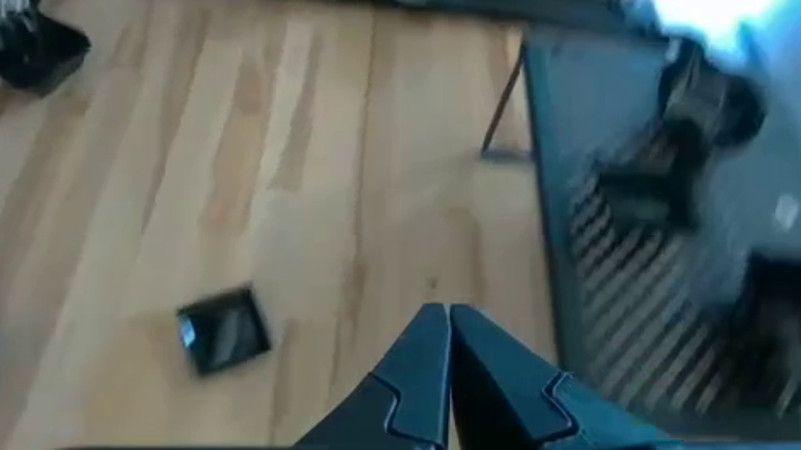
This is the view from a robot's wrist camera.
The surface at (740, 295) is 6.0 inches above the tabletop.
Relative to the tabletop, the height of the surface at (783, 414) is 6.0 inches.
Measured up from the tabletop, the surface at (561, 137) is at 5.9 inches.
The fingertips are 13.6 inches off the tabletop.
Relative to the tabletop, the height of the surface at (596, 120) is 5.9 inches.
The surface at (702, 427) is 6.0 inches above the tabletop.
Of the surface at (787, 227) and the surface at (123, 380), the surface at (787, 227) is higher.
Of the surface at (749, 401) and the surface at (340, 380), the surface at (340, 380) is lower.
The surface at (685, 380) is 6.0 inches above the tabletop.
